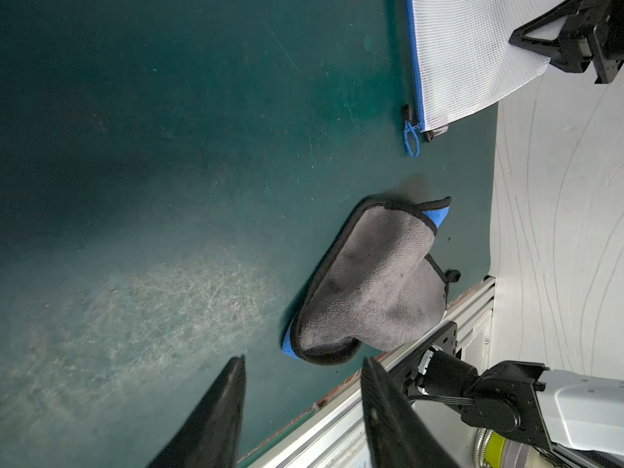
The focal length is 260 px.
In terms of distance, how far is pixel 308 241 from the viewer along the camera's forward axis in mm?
239

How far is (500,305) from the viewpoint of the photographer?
0.594m

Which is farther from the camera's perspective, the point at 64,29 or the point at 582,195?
the point at 582,195

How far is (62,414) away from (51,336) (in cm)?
4.3

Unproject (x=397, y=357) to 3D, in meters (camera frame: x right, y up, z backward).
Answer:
(0.118, -0.159, -0.365)

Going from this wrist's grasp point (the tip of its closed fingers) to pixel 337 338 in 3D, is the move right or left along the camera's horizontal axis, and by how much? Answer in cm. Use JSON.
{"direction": "right", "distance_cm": 2.6}

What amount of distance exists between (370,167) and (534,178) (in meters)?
0.425

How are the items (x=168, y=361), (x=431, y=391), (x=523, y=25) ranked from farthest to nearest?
1. (x=431, y=391)
2. (x=523, y=25)
3. (x=168, y=361)

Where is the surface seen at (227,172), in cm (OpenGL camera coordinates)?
(-6.0, 4.1, -18.3)

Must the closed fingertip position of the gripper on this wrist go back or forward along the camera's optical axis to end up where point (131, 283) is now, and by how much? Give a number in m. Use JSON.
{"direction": "forward", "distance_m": 0.059}

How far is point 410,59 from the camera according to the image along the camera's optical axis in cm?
29.7

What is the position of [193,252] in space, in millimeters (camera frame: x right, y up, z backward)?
(-80, -11, -175)

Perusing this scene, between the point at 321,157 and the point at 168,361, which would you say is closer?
the point at 168,361

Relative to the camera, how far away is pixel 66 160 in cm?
13.0

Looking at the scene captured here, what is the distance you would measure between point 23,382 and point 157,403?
0.231 ft

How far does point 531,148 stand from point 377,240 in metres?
0.438

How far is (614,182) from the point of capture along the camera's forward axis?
16.99 inches

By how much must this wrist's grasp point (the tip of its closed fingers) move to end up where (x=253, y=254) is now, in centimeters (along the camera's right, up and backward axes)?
(-4.4, 3.4, -10.9)

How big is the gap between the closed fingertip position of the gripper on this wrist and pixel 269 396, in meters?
0.166

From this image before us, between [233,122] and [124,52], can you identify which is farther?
[233,122]

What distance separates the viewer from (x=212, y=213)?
0.180 meters

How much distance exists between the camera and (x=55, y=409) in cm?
14.1

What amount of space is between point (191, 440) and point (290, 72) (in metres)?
0.217

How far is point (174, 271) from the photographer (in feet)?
0.557

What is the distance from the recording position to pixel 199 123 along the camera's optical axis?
0.167 metres

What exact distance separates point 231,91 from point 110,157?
84 millimetres

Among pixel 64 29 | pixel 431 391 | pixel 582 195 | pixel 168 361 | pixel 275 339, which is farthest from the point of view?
pixel 582 195
